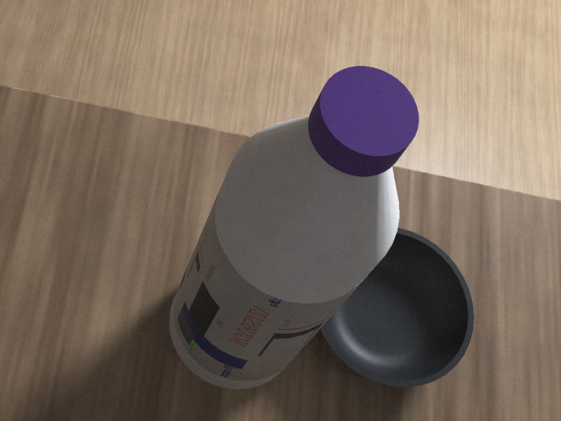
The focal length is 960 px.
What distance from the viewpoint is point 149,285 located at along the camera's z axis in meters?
0.450

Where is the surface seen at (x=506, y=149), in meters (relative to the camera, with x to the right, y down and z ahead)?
(0.347, -0.094, 1.476)

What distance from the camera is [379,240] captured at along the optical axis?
1.043 ft

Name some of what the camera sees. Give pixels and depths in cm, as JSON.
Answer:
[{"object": "bottle", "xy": [294, 230], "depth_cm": 30.5}]

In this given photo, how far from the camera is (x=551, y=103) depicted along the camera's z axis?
1535 millimetres

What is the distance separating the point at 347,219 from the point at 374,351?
173 mm

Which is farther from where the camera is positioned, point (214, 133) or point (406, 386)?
point (214, 133)

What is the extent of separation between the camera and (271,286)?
327mm

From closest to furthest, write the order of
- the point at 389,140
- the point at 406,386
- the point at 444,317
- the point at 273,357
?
the point at 389,140 → the point at 273,357 → the point at 406,386 → the point at 444,317

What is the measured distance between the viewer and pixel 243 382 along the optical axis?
1.404 ft

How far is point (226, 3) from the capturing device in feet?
4.806

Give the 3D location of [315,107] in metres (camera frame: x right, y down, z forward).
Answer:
(0.010, -0.030, 0.279)

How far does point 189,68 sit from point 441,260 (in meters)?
0.977

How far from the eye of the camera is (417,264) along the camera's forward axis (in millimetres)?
479

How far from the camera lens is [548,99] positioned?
1.537 meters

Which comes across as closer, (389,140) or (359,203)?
(389,140)

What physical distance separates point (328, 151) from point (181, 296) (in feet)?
0.506

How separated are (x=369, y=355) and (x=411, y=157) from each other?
993 millimetres
